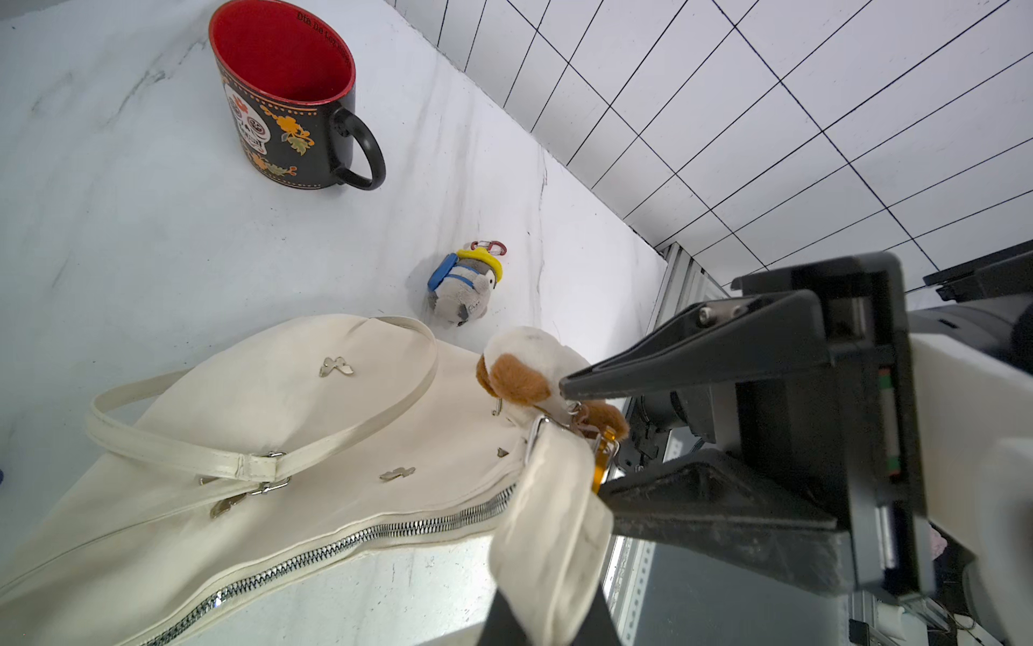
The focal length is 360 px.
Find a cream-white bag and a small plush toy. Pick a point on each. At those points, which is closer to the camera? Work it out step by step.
Cream-white bag: at (131, 568), depth ≈ 21.6 cm
Small plush toy: at (468, 274), depth ≈ 38.2 cm
Depths: 21.6 < 38.2
Closer: cream-white bag
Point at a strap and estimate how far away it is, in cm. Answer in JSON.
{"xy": [141, 445], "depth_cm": 23.4}
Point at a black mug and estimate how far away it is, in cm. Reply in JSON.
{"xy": [285, 61], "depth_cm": 32.4}
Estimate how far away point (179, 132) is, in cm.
34.1
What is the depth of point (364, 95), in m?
0.448
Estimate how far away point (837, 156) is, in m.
0.466
